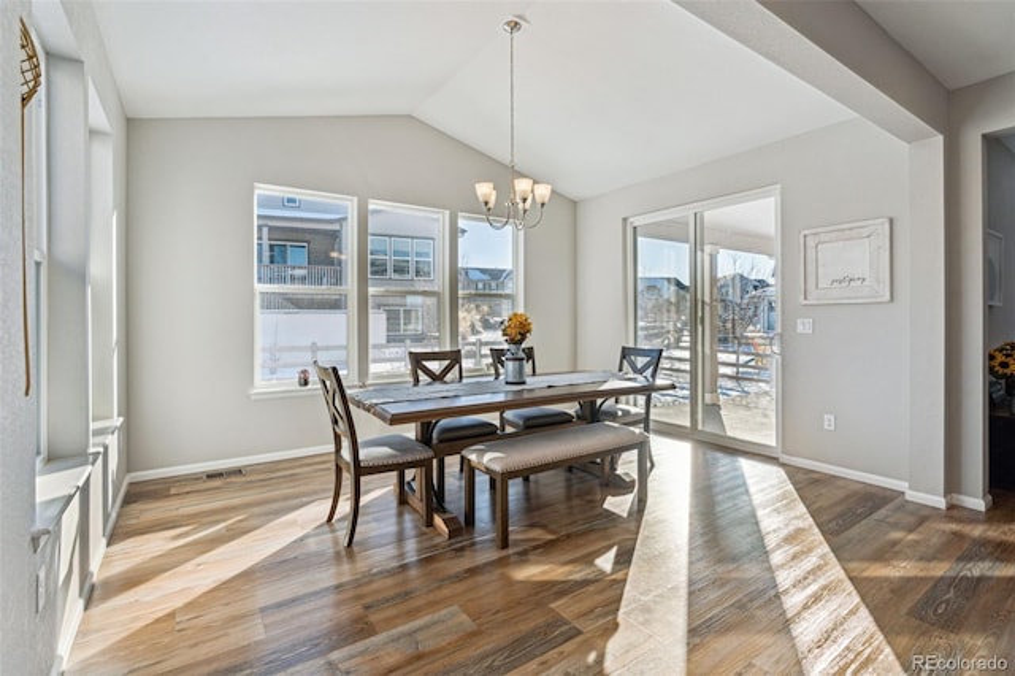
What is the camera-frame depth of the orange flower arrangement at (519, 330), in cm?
333.3
